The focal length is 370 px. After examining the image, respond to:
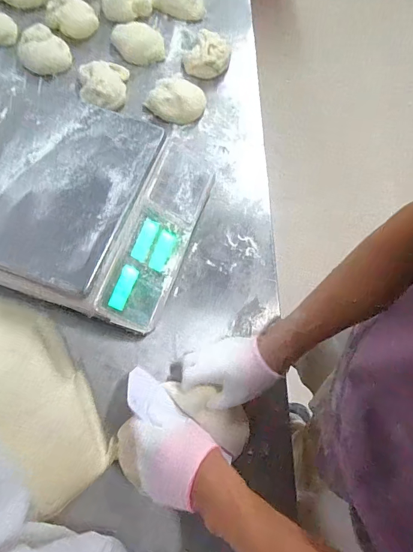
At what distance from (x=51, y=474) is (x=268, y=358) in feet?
1.092

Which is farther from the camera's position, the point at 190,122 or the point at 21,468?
the point at 190,122

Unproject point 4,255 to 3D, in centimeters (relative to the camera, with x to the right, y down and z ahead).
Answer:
(-29.1, -2.9, 53.7)

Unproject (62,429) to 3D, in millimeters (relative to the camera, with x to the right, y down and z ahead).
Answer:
(-212, 225, 544)

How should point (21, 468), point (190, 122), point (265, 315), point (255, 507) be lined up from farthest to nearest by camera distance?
point (190, 122) > point (265, 315) > point (21, 468) > point (255, 507)

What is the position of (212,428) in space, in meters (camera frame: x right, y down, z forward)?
(0.009, 0.221, 0.535)

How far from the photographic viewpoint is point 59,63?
0.804 meters

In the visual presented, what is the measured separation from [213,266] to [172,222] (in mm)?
107

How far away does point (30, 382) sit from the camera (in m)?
0.559

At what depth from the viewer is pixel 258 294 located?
2.122 feet

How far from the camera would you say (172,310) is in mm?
649

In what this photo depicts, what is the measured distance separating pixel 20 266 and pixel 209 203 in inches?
13.47

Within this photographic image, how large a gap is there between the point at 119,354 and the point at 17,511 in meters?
0.253

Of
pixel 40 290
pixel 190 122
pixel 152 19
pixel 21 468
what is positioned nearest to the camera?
pixel 21 468

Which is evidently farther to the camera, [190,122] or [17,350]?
[190,122]

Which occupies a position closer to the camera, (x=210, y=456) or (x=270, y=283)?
(x=210, y=456)

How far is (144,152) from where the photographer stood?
59.8 centimetres

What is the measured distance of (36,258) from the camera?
0.538 meters

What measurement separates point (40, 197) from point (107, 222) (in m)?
0.114

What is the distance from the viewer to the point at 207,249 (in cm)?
67.1

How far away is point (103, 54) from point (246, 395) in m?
0.775

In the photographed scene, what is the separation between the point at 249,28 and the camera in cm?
88.7

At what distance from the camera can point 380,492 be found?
29.9cm
